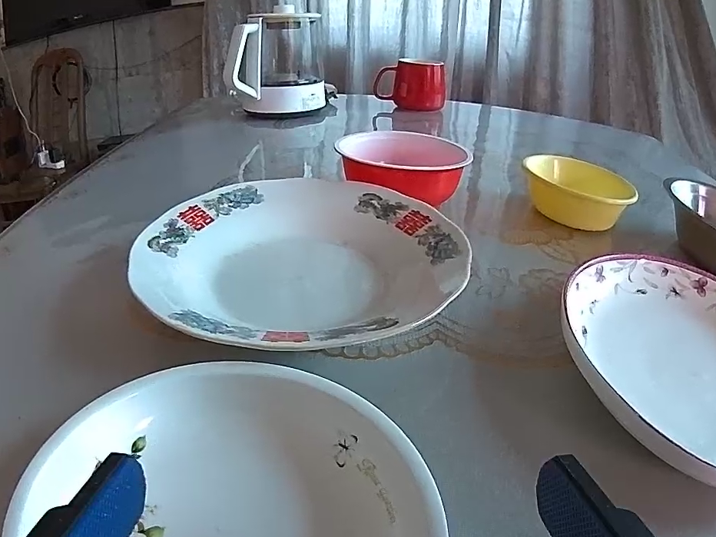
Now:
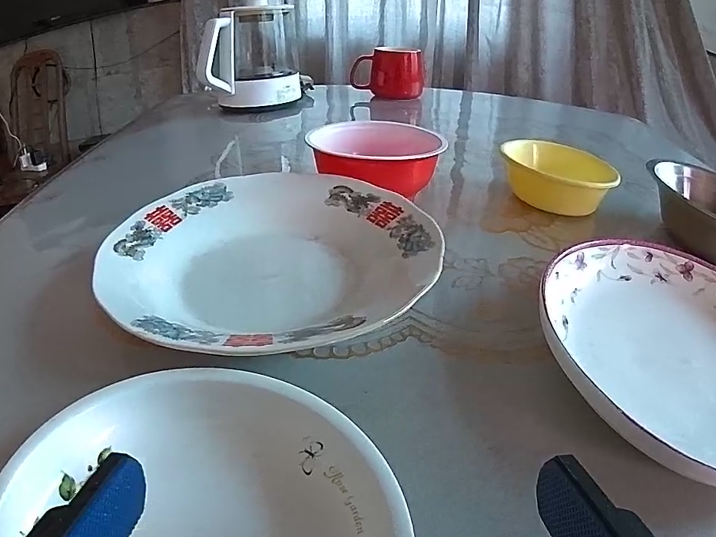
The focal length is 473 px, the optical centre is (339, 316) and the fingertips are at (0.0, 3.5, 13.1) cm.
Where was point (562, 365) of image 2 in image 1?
[583, 372]
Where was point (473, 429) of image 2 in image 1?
[496, 430]
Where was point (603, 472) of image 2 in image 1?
[611, 473]
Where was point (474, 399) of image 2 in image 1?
[497, 401]
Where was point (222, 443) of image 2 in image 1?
[257, 434]
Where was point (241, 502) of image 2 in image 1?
[275, 491]
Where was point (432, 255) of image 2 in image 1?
[460, 263]
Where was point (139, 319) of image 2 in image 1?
[177, 312]
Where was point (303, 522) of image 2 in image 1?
[336, 512]
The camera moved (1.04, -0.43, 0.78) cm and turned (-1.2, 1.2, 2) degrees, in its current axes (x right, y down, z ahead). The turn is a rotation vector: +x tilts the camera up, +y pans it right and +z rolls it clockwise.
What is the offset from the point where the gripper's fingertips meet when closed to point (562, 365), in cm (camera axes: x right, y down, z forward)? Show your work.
In image 1: (583, 372)
Lens distortion: large, but it has little effect on this depth
Corrected for the turn = (583, 372) rotated by (1.2, -1.2, -2) degrees = (572, 353)
Disparity in y = 353 − 365 = -12 px
Pixels from centre = 353 − 316 = 37 px
Depth = (focal length × move down − pixels from centre × move ahead) ÷ disparity = (473 × (-0.43) − 37 × 0.78) ÷ (-12) = (-203.39 − 28.86) ÷ (-12) = -232.25 ÷ (-12) = 19.4 cm
Right of the camera ≈ 10.0 cm
Down from the camera ≈ 2.2 cm
Offset = (right, down, depth) − fingertips = (10.0, 2.2, 19.4) − (0.0, 3.5, 13.1) = (10.0, -1.3, 6.3) cm
Between the fingers? no
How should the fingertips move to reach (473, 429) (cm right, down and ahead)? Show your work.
In image 1: (496, 430)
Lens distortion: too large to triangulate
Depth ≈ 19.4 cm
Right of the camera ≈ 5.8 cm
Down from the camera ≈ 4.9 cm
Offset = (right, down, depth) − fingertips = (5.8, 4.9, 19.4) − (0.0, 3.5, 13.1) = (5.8, 1.4, 6.3) cm
Between the fingers? no
